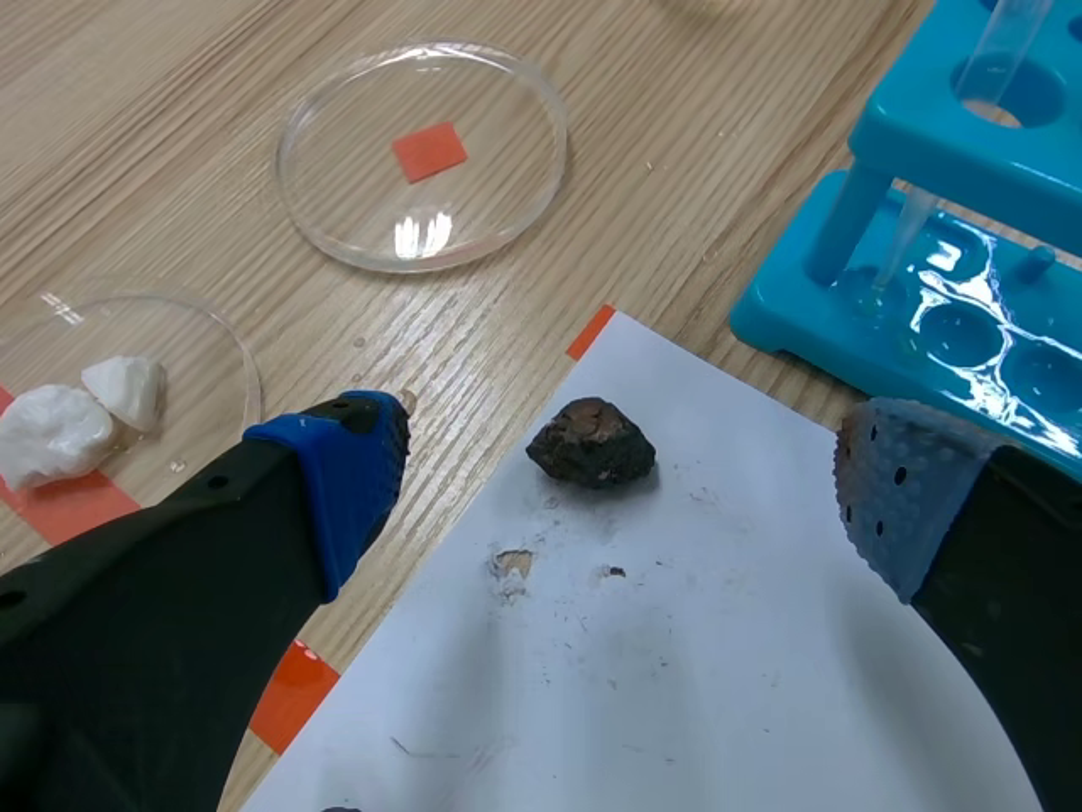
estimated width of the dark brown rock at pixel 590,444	23 millimetres
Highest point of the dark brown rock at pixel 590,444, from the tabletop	21 millimetres
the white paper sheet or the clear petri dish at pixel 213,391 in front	the white paper sheet
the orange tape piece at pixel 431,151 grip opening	20 millimetres
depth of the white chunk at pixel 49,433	162 millimetres
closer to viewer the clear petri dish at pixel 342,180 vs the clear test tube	the clear test tube
